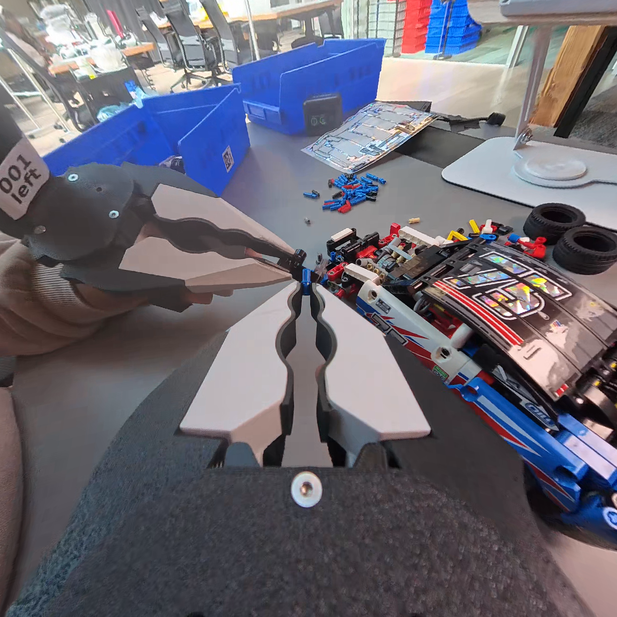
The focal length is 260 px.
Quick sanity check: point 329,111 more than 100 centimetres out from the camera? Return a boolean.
False

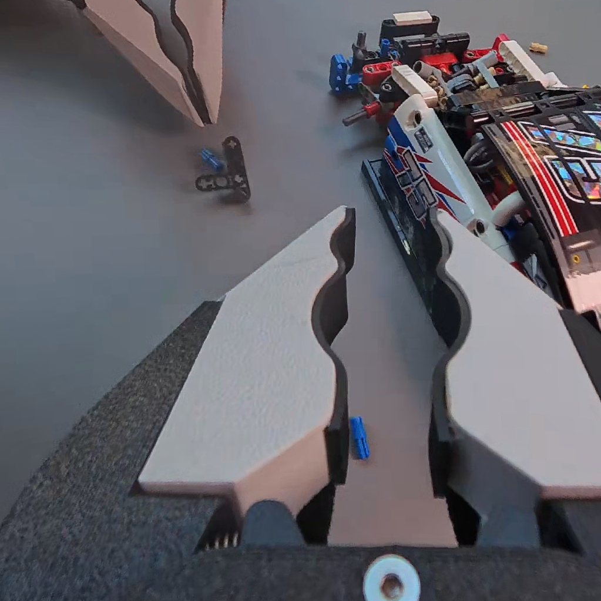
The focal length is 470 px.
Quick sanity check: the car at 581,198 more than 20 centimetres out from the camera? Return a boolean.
False

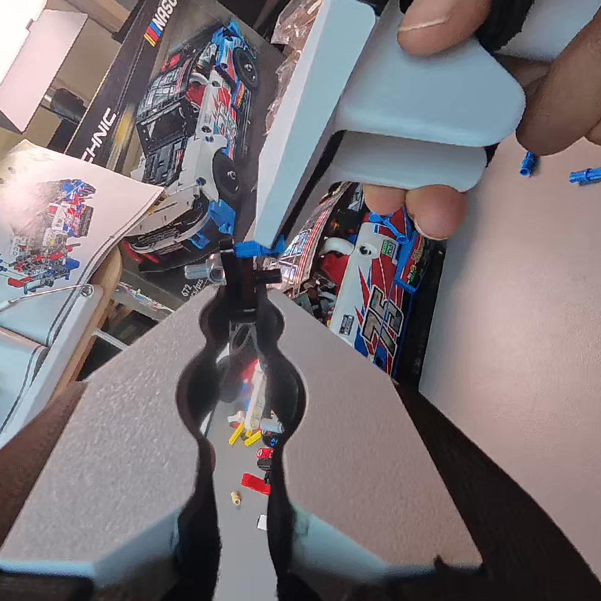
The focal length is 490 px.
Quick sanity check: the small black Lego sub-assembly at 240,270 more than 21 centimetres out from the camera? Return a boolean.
False

